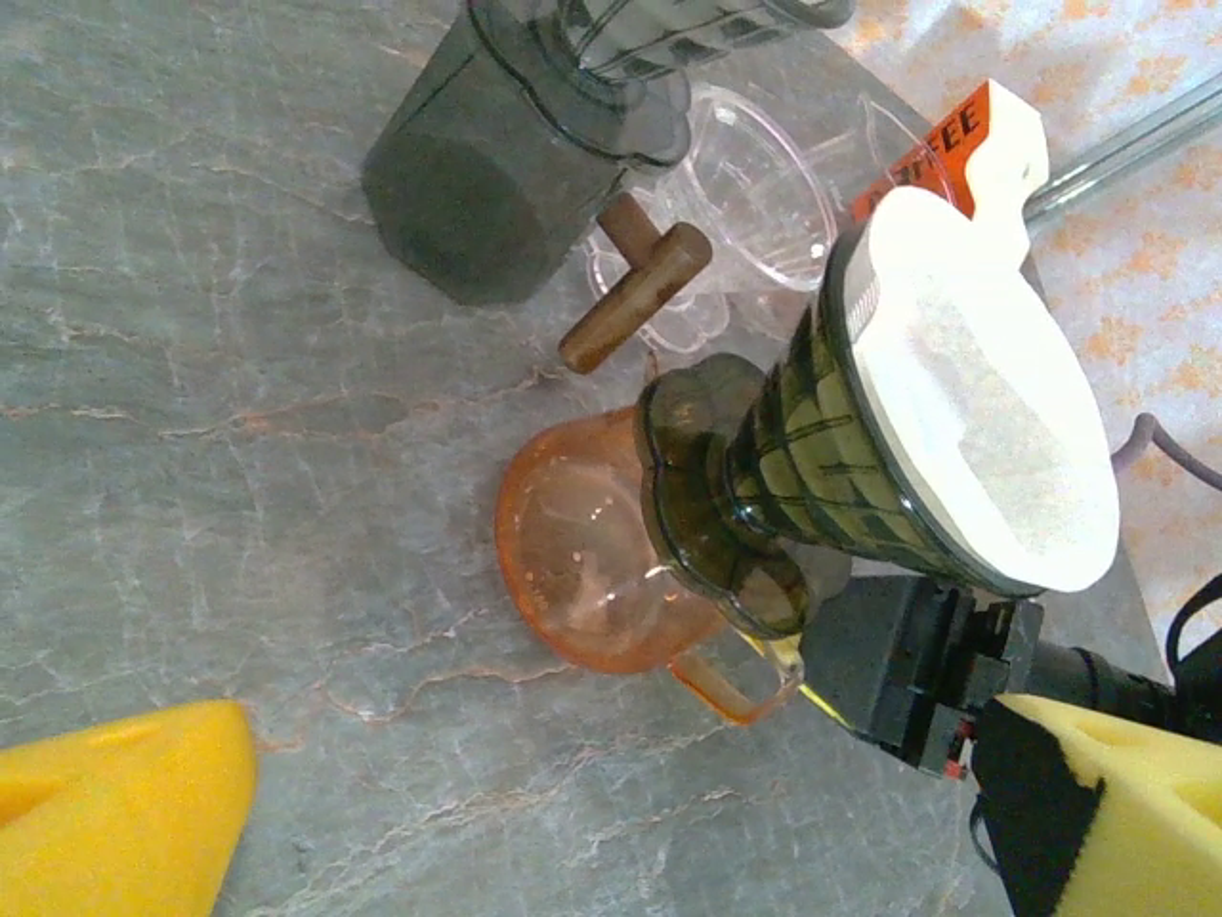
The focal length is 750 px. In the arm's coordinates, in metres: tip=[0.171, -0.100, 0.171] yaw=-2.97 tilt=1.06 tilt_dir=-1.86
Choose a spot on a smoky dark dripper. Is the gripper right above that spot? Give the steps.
Smoky dark dripper: pixel (821, 461)
Going straight down, the gripper lands at: (252, 783)
Error right in the image ≈ 0.079 m
Error up in the image ≈ 0.068 m
Image right, in the arm's axes = (cos(yaw), sin(yaw)) = (cos(-2.97), sin(-2.97)) = (-0.985, -0.171)
Image up, in the arm's axes = (-sin(yaw), cos(yaw)) = (0.171, -0.985)
Move = error right × image right + error up × image up = 0.079 × (-0.985, -0.171) + 0.068 × (0.171, -0.985) = (-0.066, -0.080) m
Target = tip + move = (0.171, -0.100) + (-0.066, -0.080) = (0.105, -0.180) m
Length of the move = √((-0.066)² + (-0.080)²) = 0.104 m
Lined up (within 0.02 m)? 0.104 ≥ 0.02, so no
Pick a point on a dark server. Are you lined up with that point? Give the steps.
Dark server: pixel (499, 172)
Going straight down, the gripper lands at: (252, 783)
Error right in the image ≈ 0.029 m
Error up in the image ≈ 0.196 m
Image right, in the arm's axes = (cos(yaw), sin(yaw)) = (cos(-2.97), sin(-2.97)) = (-0.985, -0.171)
Image up, in the arm's axes = (-sin(yaw), cos(yaw)) = (0.171, -0.985)
Move = error right × image right + error up × image up = 0.029 × (-0.985, -0.171) + 0.196 × (0.171, -0.985) = (0.005, -0.198) m
Target = tip + move = (0.171, -0.100) + (0.005, -0.198) = (0.176, -0.298) m
Length of the move = √(0.005² + (-0.198)²) = 0.198 m
Lined up (within 0.02 m)? 0.198 ≥ 0.02, so no
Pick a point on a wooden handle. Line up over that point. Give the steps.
Wooden handle: pixel (631, 295)
Going straight down, the gripper lands at: (252, 783)
Error right in the image ≈ 0.090 m
Error up in the image ≈ 0.173 m
Image right, in the arm's axes = (cos(yaw), sin(yaw)) = (cos(-2.97), sin(-2.97)) = (-0.985, -0.171)
Image up, in the arm's axes = (-sin(yaw), cos(yaw)) = (0.171, -0.985)
Move = error right × image right + error up × image up = 0.090 × (-0.985, -0.171) + 0.173 × (0.171, -0.985) = (-0.059, -0.186) m
Target = tip + move = (0.171, -0.100) + (-0.059, -0.186) = (0.112, -0.286) m
Length of the move = √((-0.059)² + (-0.186)²) = 0.195 m
Already lined up (within 0.02 m)? 0.195 ≥ 0.02, so no
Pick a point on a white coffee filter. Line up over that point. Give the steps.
White coffee filter: pixel (984, 409)
Going straight down, the gripper lands at: (252, 783)
Error right in the image ≈ 0.107 m
Error up in the image ≈ 0.079 m
Image right, in the arm's axes = (cos(yaw), sin(yaw)) = (cos(-2.97), sin(-2.97)) = (-0.985, -0.171)
Image up, in the arm's axes = (-sin(yaw), cos(yaw)) = (0.171, -0.985)
Move = error right × image right + error up × image up = 0.107 × (-0.985, -0.171) + 0.079 × (0.171, -0.985) = (-0.092, -0.096) m
Target = tip + move = (0.171, -0.100) + (-0.092, -0.096) = (0.079, -0.196) m
Length of the move = √((-0.092)² + (-0.096)²) = 0.133 m
Already lined up (within 0.02 m)? 0.133 ≥ 0.02, so no
